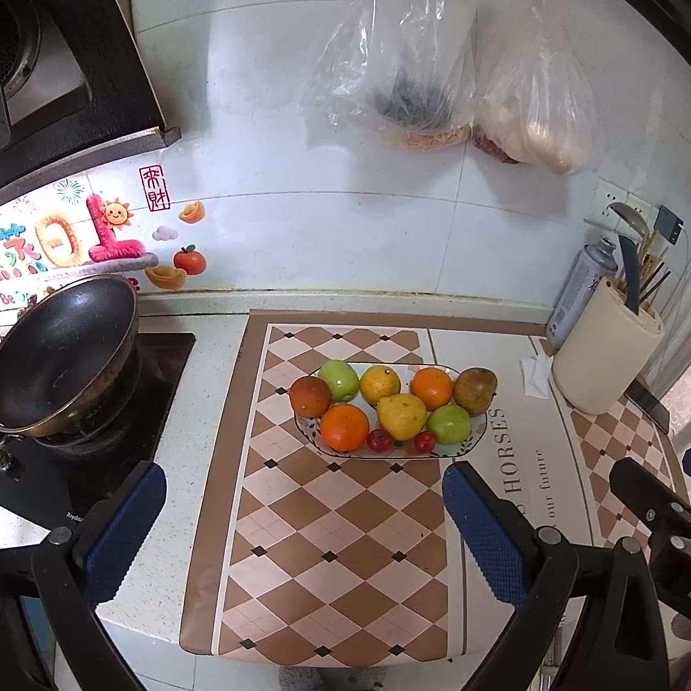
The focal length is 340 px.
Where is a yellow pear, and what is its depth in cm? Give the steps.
Location: (401, 416)
Edges: (378, 422), (427, 412)
Apparent size = sqrt((427 - 378)^2 + (422 - 412)^2) = 50 px
Real size: about 6.4 cm
Distance from the camera = focal length * real size / apparent size = 340 * 6.4 / 50 = 43.5 cm
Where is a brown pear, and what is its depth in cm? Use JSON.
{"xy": [475, 391], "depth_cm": 40.4}
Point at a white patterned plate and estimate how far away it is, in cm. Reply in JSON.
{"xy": [458, 446], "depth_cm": 41.7}
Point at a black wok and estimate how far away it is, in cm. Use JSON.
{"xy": [63, 354], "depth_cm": 49.4}
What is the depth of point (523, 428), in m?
0.444
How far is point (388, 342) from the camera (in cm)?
57.4
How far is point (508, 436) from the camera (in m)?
0.438
